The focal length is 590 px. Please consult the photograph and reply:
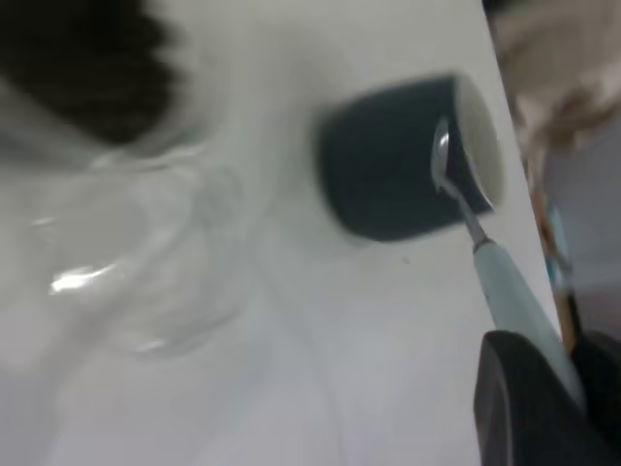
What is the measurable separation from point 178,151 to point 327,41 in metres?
0.185

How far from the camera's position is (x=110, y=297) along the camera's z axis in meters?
0.212

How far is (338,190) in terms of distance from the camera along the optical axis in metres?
0.350

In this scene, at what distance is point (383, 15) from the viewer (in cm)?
50.0

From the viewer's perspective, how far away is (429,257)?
48.3cm

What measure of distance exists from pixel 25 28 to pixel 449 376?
0.380 m

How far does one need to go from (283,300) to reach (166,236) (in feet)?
0.265

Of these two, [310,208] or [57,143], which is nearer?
[57,143]

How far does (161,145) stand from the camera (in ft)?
0.814

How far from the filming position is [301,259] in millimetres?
319

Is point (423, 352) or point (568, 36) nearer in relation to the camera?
point (423, 352)

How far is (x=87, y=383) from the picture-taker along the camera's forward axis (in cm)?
19.8

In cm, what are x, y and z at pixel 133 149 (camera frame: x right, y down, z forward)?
(-7.2, -3.6, 23.5)

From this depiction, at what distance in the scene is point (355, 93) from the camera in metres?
0.421

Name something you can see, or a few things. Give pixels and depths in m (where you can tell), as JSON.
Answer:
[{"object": "grey cup", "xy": [388, 170], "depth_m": 0.329}, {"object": "spoon", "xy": [505, 285]}]

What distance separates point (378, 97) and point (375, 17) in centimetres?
17.6

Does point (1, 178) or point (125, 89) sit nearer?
point (1, 178)

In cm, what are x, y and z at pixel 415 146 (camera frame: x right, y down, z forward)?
(5.3, -5.0, 31.9)
